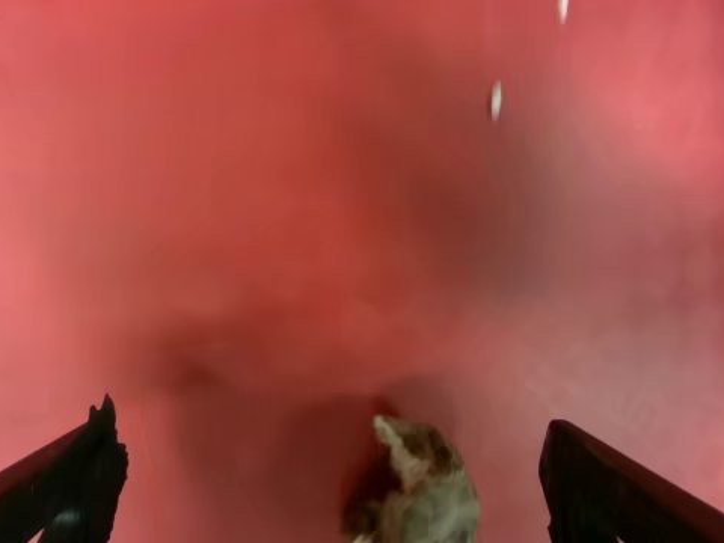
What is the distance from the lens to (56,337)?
105 millimetres

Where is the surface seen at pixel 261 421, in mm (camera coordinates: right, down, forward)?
(-25, 38, 122)

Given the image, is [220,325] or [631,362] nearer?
[220,325]

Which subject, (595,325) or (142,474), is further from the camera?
(595,325)

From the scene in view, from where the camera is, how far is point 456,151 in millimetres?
128

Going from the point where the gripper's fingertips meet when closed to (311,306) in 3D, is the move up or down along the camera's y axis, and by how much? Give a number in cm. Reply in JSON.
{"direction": "up", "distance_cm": 2.5}

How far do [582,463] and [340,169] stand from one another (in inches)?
3.13

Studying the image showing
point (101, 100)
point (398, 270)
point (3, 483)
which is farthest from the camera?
point (398, 270)

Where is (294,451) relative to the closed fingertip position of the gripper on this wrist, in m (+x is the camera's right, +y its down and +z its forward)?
(-0.011, 0.013, 0.031)

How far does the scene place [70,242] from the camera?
103mm

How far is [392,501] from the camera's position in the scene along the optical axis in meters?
0.116

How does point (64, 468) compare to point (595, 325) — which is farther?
point (595, 325)

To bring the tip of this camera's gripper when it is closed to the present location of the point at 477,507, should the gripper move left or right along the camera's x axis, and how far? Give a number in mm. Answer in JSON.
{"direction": "right", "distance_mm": 34}

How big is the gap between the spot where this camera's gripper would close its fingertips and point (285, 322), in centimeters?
3.5

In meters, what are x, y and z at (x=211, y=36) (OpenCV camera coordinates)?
(-0.033, -0.052, 0.106)

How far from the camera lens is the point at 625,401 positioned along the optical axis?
15.8 cm

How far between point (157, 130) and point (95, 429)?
6.3 cm

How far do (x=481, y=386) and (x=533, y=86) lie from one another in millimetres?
83

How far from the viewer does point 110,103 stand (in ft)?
0.335

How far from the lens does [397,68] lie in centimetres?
12.0

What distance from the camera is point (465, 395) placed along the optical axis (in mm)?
139

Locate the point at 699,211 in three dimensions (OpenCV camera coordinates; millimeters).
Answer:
(104, -18, 156)

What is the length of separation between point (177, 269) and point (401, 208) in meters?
0.057

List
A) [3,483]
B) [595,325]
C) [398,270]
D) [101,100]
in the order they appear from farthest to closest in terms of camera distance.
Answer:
1. [595,325]
2. [398,270]
3. [101,100]
4. [3,483]

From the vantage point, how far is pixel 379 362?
13.0 centimetres

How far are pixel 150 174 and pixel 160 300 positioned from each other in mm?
29

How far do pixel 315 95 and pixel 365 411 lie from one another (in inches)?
3.19
